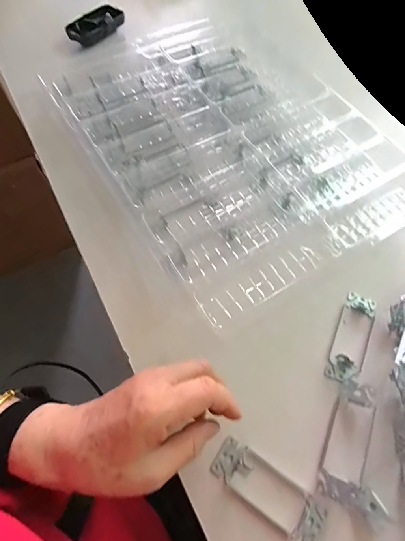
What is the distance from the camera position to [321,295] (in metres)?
0.347

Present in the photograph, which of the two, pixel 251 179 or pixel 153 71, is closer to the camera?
pixel 251 179

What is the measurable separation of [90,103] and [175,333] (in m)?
0.335

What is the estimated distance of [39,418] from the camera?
0.250m

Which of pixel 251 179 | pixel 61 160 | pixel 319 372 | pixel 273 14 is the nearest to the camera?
pixel 319 372

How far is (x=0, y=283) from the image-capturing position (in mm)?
1218

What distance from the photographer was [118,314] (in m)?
0.377

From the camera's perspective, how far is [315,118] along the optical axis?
444mm

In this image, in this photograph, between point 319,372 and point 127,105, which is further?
point 127,105

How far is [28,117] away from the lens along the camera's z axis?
507mm

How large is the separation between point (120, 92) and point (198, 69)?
129 mm

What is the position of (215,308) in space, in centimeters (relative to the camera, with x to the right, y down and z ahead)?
(1.5, 3.9, 32.6)

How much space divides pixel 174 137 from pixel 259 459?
0.391 meters

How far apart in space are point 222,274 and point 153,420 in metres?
0.162

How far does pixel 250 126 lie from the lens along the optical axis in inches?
16.74

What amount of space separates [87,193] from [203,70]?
26.8cm

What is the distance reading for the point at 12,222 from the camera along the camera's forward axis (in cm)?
108.4

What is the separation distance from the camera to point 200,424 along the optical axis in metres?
0.263

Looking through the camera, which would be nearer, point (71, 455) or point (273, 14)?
point (71, 455)

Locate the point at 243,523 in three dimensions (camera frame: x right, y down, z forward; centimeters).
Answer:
(3.7, 21.9, 27.8)

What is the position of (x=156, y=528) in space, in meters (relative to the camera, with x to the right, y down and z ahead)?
(-0.048, 0.278, 0.351)

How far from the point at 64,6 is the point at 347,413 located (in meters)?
0.928

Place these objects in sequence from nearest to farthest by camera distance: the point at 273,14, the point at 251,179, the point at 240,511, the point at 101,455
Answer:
the point at 101,455, the point at 240,511, the point at 251,179, the point at 273,14
